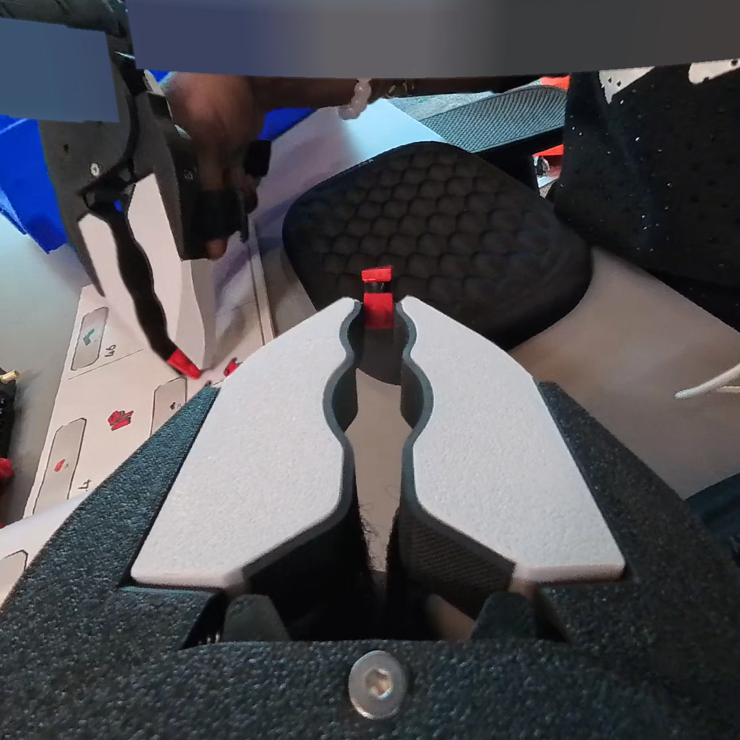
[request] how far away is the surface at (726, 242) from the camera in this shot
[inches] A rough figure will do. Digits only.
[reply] 7
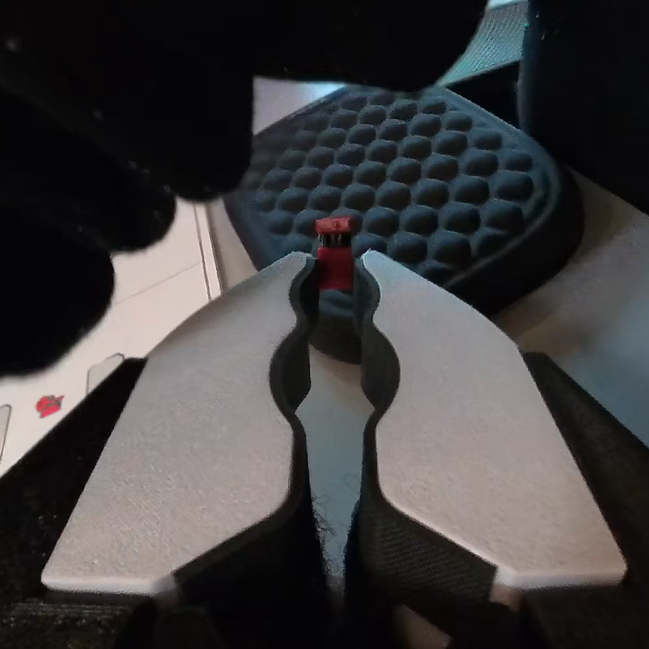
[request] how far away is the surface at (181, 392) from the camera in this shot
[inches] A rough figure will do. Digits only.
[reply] 4
